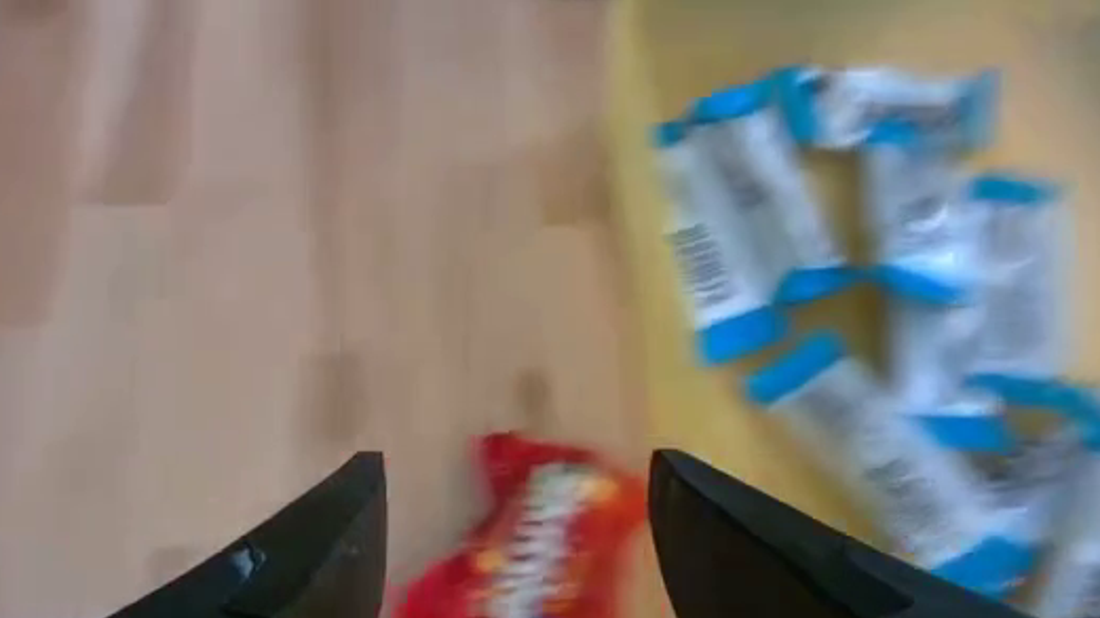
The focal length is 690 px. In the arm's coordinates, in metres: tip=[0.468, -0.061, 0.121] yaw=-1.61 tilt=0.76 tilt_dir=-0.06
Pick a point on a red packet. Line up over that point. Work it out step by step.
Red packet: at (518, 581)
Where the gripper would land: (501, 566)
Error right in the picture ≈ 0.005 m
Error up in the picture ≈ -0.004 m
Picture right, in the arm's axes = (cos(yaw), sin(yaw)) = (cos(-1.61), sin(-1.61)) = (-0.039, -0.999)
Picture up, in the arm's axes = (-sin(yaw), cos(yaw)) = (0.999, -0.039)
Move = error right × picture right + error up × picture up = 0.005 × (-0.039, -0.999) + (-0.004) × (0.999, -0.039) = (-0.004, -0.005) m
New position = tip + move = (0.468, -0.061) + (-0.004, -0.005) = (0.464, -0.066) m
Length of the move = √((-0.004)² + (-0.005)²) = 0.006 m
Lined up before moving (within 0.02 m)? 0.006 < 0.02, so yes
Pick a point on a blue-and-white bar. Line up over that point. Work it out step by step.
Blue-and-white bar: at (748, 205)
Where the gripper would land: (501, 566)
Error right in the picture ≈ 0.089 m
Error up in the picture ≈ 0.124 m
Picture right, in the arm's axes = (cos(yaw), sin(yaw)) = (cos(-1.61), sin(-1.61)) = (-0.039, -0.999)
Picture up, in the arm's axes = (-sin(yaw), cos(yaw)) = (0.999, -0.039)
Move = error right × picture right + error up × picture up = 0.089 × (-0.039, -0.999) + 0.124 × (0.999, -0.039) = (0.120, -0.094) m
New position = tip + move = (0.468, -0.061) + (0.120, -0.094) = (0.588, -0.155) m
Length of the move = √(0.120² + (-0.094)²) = 0.152 m
Lined up before moving (within 0.02 m)? 0.152 ≥ 0.02, so no
